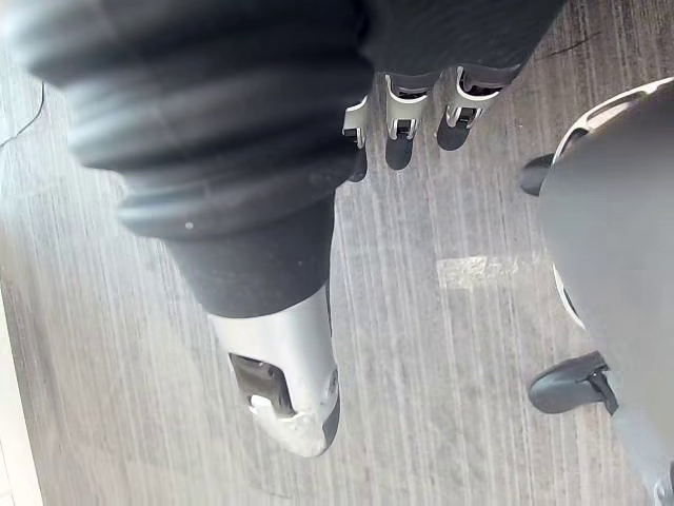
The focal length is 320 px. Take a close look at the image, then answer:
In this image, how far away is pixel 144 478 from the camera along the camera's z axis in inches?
38.91

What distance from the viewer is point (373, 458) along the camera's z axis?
664 mm

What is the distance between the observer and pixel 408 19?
6.4cm

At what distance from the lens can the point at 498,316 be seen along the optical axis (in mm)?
548

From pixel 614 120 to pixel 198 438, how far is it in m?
1.040

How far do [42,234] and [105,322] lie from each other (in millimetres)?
461

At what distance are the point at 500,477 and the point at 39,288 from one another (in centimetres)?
156.0

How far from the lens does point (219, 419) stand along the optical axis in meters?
0.832

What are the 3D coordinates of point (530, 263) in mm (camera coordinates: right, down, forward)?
(331, -4, 523)

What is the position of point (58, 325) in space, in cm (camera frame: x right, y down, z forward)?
(-98.5, 21.8, 114.0)

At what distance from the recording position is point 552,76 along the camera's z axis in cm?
48.9

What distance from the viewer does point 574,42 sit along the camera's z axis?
47.5 cm

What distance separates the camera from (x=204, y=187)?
0.151 ft

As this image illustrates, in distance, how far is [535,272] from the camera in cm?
52.1

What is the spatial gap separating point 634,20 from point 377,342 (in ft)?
2.136

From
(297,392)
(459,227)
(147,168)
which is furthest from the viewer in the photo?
(459,227)

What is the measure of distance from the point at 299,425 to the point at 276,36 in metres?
0.081

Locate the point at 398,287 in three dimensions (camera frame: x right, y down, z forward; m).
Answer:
(0.134, 0.042, 0.613)

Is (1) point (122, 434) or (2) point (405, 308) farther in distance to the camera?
(1) point (122, 434)

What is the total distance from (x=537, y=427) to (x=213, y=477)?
2.640 ft

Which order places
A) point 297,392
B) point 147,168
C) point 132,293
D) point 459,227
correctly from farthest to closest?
point 132,293, point 459,227, point 297,392, point 147,168

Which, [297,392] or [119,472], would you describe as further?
[119,472]

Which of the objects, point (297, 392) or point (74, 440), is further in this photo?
point (74, 440)
